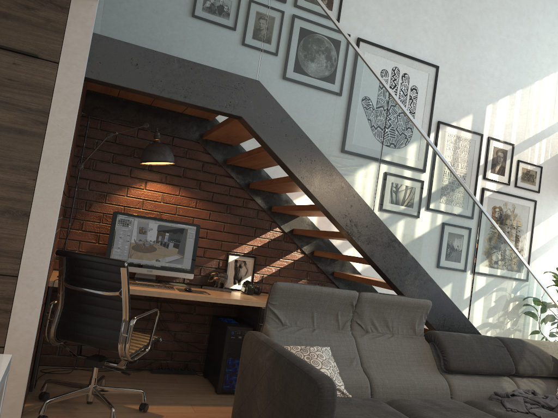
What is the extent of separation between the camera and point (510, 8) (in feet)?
18.8

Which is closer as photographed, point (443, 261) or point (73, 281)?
point (73, 281)

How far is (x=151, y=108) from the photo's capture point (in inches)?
161

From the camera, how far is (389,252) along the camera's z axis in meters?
3.59

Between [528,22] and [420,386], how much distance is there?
4819 mm

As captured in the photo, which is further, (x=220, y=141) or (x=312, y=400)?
(x=220, y=141)

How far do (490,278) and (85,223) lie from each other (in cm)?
336

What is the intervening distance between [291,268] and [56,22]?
113 inches

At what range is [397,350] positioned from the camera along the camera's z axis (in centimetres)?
335

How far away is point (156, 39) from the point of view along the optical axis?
2.99 m

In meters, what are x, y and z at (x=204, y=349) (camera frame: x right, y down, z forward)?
(-0.66, 1.24, 4.25)

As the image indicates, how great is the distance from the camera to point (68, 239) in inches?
152

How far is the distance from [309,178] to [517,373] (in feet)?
6.98

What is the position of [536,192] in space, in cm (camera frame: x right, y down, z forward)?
(312, -20, 585)

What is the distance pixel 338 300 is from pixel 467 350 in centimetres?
105

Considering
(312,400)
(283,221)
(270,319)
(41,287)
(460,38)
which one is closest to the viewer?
(312,400)

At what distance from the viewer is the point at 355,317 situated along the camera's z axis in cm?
336

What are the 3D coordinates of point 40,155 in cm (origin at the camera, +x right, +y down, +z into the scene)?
(-126, -28, 255)

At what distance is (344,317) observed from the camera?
10.9 ft

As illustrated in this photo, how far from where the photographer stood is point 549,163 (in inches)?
235

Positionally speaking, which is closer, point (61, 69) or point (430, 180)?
point (61, 69)

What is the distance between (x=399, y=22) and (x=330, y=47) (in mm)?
2041

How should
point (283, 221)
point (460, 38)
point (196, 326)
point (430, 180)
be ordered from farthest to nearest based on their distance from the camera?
point (460, 38)
point (283, 221)
point (196, 326)
point (430, 180)
